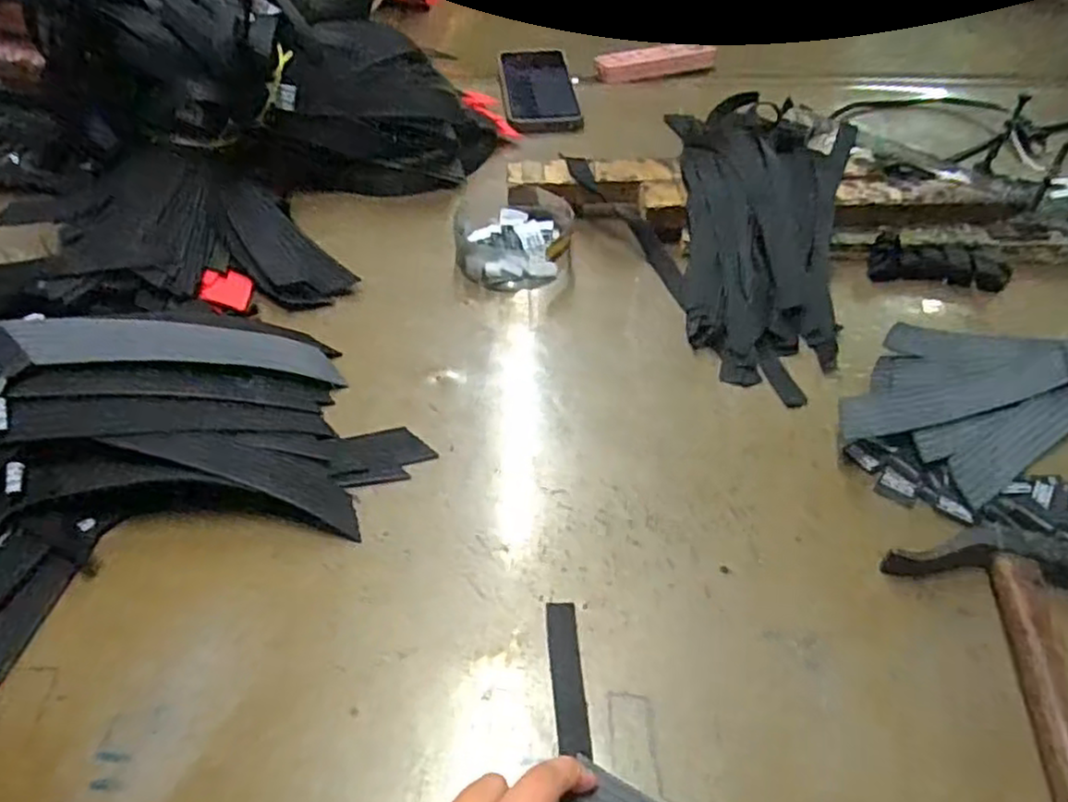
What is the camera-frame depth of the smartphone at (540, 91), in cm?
79.5
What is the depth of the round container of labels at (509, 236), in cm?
60.4
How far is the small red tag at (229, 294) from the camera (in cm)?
56.1
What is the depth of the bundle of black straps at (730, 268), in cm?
57.6
